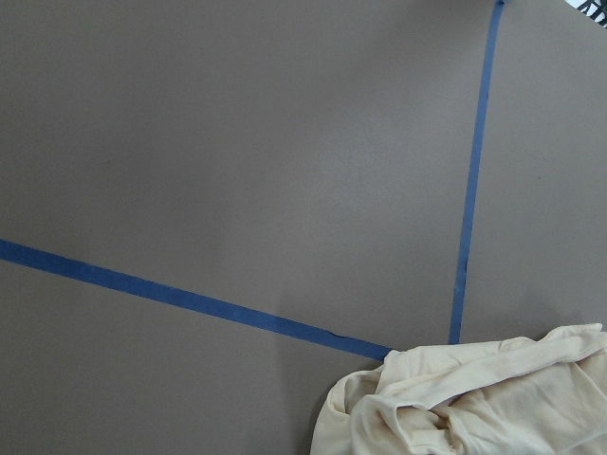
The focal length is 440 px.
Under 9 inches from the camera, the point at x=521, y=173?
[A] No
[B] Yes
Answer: A
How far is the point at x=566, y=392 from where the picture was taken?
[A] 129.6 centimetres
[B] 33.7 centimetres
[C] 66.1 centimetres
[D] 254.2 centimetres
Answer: B
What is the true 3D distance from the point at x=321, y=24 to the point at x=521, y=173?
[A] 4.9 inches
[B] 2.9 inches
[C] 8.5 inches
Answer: C
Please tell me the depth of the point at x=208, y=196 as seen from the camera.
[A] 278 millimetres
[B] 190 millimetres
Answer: A
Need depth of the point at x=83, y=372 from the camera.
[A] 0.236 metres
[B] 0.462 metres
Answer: A
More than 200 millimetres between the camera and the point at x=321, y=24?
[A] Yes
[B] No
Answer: A
